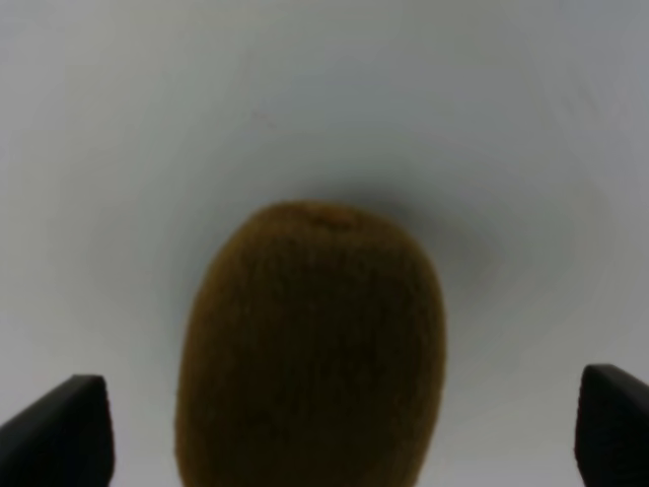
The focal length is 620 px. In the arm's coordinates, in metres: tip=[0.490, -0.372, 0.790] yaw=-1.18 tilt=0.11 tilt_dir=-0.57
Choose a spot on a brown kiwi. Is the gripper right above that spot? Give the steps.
Brown kiwi: at (315, 344)
Spot straight below the gripper: (340, 400)
Gap right in the image ~ -0.004 m
Gap up in the image ~ 0.011 m
Image right, in the arm's axes = (cos(yaw), sin(yaw)) = (cos(-1.18), sin(-1.18)) = (0.381, -0.925)
Image up, in the arm's axes = (-sin(yaw), cos(yaw)) = (0.925, 0.381)
Move = gap right * image right + gap up * image up = -0.004 * (0.381, -0.925) + 0.011 * (0.925, 0.381) = (0.009, 0.008) m
New position = tip + move = (0.490, -0.372) + (0.009, 0.008) = (0.499, -0.364) m
Length of the move = sqrt(0.009**2 + 0.008**2) = 0.012 m
Lined up (within 0.02 m)? 0.012 < 0.02, so yes
